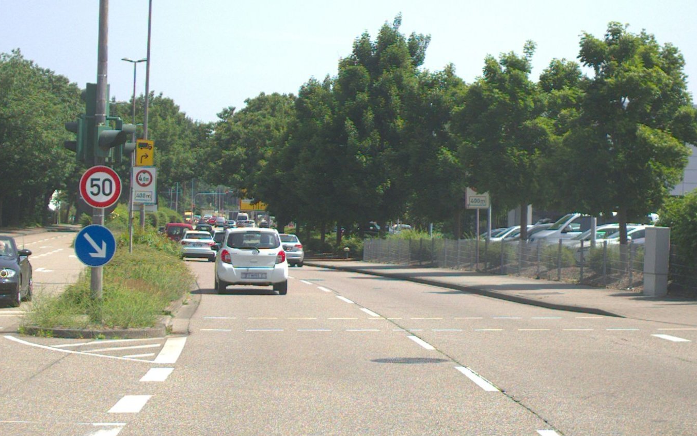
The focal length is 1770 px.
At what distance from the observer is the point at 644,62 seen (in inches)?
1700

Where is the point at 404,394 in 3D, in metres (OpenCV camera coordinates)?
(0.49, 1.56, 15.66)

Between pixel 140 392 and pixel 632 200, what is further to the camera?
pixel 632 200

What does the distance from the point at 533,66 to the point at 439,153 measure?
1254cm

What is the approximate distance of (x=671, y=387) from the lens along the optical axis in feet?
53.4

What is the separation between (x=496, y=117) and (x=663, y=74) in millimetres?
14857

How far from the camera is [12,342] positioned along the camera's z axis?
880 inches

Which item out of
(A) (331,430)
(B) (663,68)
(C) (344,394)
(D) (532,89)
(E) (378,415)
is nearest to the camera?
(A) (331,430)

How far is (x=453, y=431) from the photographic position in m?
13.0

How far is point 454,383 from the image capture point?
55.1 feet

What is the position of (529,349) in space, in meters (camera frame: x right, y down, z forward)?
(2.16, 1.56, 21.09)

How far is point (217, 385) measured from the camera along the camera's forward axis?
1652 cm

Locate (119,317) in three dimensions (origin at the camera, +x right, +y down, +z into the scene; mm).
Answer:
(-3190, 1371, 24561)

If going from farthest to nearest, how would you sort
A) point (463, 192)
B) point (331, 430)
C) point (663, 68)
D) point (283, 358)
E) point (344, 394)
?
point (463, 192)
point (663, 68)
point (283, 358)
point (344, 394)
point (331, 430)

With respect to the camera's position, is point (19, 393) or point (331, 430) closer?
point (331, 430)

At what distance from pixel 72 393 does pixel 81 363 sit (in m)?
3.48

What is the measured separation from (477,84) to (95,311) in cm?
4555

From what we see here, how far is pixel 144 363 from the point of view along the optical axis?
1911 centimetres

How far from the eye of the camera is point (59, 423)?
13253 mm

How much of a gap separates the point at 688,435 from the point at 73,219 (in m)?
13.8

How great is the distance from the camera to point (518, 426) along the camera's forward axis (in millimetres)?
13180

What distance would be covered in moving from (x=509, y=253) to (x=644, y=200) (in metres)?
16.8

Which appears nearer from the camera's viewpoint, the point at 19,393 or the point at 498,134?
the point at 19,393
